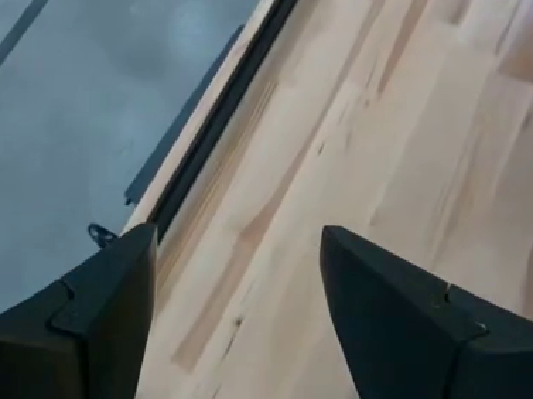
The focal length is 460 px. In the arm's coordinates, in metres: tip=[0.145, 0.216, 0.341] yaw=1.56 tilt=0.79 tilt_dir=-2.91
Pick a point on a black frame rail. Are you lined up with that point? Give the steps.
Black frame rail: at (231, 94)
Going straight down, the gripper lands at: (308, 336)
Gap right in the picture: about -0.064 m
Gap up in the picture: about 0.266 m
Picture right, in the arm's axes = (cos(yaw), sin(yaw)) = (cos(1.56), sin(1.56)) = (0.011, 1.000)
Picture up, in the arm's axes = (-sin(yaw), cos(yaw)) = (-1.000, 0.011)
Move = gap right * picture right + gap up * picture up = -0.064 * (0.011, 1.000) + 0.266 * (-1.000, 0.011) = (-0.267, -0.061) m
Goal = tip + move = (0.145, 0.216) + (-0.267, -0.061) = (-0.122, 0.155) m
Distance to move = sqrt((-0.267)^2 + (-0.061)^2) = 0.274 m
Lined up (within 0.02 m)? 0.274 >= 0.02, so no
